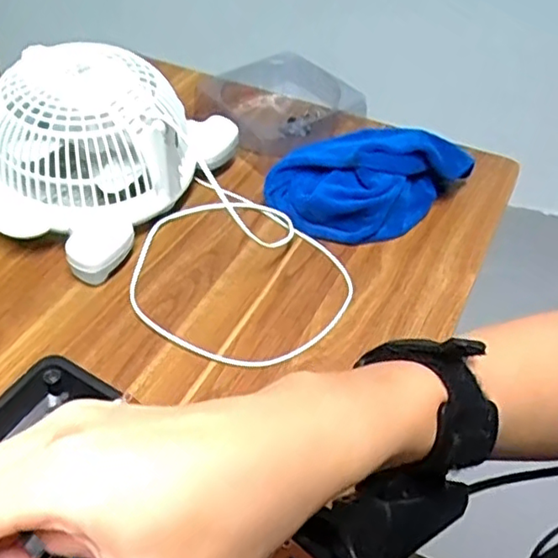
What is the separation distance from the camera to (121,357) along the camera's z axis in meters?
0.552

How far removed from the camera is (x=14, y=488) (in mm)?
192

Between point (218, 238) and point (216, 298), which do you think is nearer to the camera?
point (216, 298)

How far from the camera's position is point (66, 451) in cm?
19.7

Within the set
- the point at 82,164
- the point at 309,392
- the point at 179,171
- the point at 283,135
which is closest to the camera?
the point at 309,392

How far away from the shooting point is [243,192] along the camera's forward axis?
0.738 m

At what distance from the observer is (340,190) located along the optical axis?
64.8cm

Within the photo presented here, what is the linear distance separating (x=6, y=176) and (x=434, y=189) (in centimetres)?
46.0

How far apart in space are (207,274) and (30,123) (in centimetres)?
22.2

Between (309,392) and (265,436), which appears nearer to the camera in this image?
(265,436)

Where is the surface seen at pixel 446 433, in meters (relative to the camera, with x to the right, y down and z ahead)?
(0.070, 0.065, 0.264)

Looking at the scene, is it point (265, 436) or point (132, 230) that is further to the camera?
point (132, 230)

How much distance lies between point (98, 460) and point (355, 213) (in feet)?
1.592

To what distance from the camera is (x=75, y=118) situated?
0.583 m

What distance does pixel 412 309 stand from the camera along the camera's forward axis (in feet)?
1.971

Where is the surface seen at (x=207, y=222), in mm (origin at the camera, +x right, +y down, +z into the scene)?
(-81, -64, 691)

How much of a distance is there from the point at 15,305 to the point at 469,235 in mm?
474

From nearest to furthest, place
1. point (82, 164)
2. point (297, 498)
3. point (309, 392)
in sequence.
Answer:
point (297, 498) → point (309, 392) → point (82, 164)

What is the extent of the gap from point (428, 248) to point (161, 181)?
289mm

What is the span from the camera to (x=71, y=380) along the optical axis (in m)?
0.470

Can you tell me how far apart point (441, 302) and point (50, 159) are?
0.403 meters

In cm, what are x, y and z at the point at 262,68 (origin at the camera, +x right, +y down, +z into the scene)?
(-2.4, -31.5, 91.7)

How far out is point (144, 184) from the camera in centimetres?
62.9
